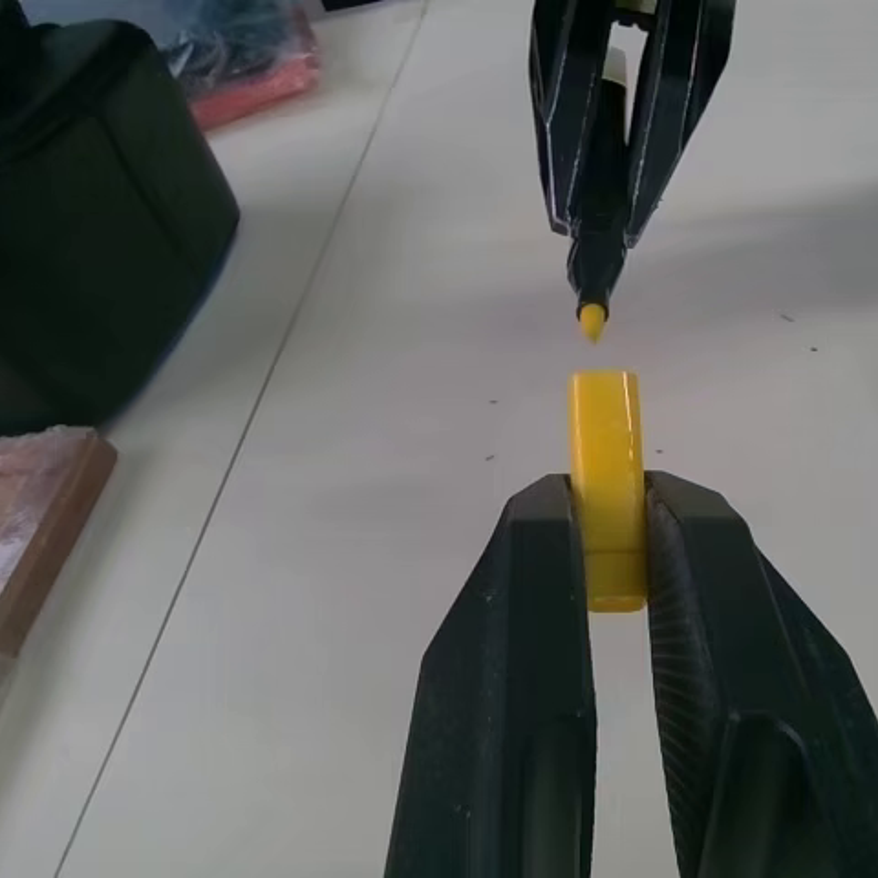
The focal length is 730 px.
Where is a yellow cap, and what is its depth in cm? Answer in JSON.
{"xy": [604, 397], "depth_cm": 9.9}
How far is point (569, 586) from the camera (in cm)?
7.1
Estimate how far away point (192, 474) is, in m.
0.29
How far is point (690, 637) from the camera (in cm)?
6.7
